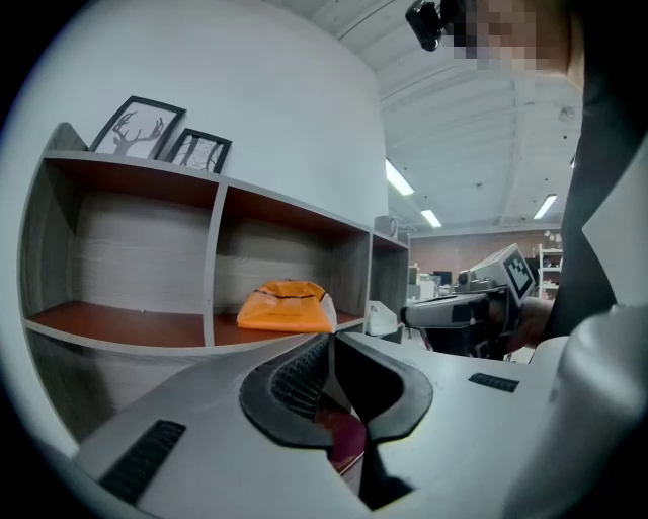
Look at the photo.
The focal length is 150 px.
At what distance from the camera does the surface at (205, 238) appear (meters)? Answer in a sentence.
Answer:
Measured from the camera, the surface at (205, 238) is 0.247m away.
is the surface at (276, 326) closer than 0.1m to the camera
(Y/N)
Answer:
N
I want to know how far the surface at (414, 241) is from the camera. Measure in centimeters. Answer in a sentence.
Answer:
Along the camera's viewing axis, the surface at (414, 241) is 425.3cm out.
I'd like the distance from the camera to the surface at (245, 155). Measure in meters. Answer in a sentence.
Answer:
The camera sees the surface at (245, 155) at a depth of 0.284m.
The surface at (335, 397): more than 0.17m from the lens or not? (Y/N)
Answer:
Y
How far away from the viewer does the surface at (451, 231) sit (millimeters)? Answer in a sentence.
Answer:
The camera is separated from the surface at (451, 231) by 3618mm.
